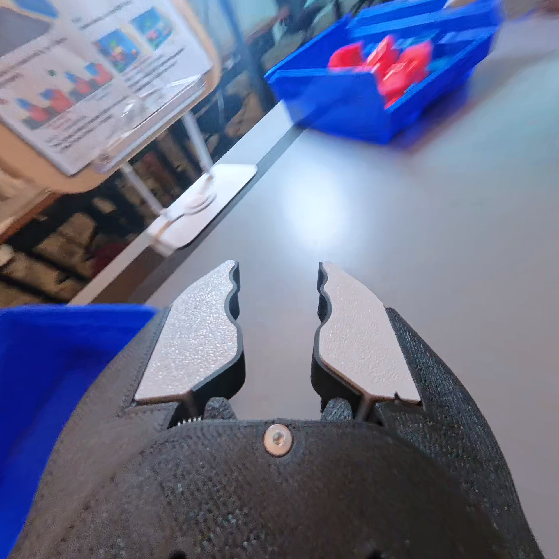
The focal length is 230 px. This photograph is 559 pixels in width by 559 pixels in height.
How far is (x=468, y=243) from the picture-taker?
0.225m

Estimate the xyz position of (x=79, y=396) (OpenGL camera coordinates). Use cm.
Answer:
(-26.0, -15.3, -30.6)

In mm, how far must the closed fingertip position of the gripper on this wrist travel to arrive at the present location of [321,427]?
102

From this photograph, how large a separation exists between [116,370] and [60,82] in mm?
403

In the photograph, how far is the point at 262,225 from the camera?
0.364 metres

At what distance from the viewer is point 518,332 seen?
17.3cm

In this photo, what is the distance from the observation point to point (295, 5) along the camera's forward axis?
2.900 m

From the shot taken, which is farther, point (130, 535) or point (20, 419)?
point (20, 419)

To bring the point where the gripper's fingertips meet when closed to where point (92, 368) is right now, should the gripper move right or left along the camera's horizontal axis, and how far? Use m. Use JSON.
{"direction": "left", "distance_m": 0.261}

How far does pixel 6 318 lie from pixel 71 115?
0.887 ft

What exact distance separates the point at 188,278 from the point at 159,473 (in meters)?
0.337

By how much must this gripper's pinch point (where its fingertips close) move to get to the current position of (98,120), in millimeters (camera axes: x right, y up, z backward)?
(-236, 198, -162)

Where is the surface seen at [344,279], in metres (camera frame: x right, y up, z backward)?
(0.030, 0.000, -0.109)

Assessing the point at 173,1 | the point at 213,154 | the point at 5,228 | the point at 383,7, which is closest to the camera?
the point at 173,1

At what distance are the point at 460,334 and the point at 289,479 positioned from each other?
0.201 m

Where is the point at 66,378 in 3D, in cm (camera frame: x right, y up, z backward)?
(-30.4, -14.1, -33.6)

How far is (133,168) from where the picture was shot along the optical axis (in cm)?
267.9

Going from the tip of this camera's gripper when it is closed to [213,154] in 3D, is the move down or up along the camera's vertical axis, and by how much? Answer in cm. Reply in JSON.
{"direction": "up", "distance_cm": 119.6}

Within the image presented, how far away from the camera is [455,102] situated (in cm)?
35.2

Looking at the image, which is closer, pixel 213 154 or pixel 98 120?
pixel 98 120

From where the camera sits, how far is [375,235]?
0.273 m

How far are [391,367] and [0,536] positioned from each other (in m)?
0.414

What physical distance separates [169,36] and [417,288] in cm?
47.9

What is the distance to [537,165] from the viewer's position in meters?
0.243

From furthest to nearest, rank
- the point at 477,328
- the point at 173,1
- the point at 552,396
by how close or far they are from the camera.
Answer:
the point at 173,1
the point at 477,328
the point at 552,396

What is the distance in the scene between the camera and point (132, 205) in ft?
6.731

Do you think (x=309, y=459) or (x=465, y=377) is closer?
(x=309, y=459)
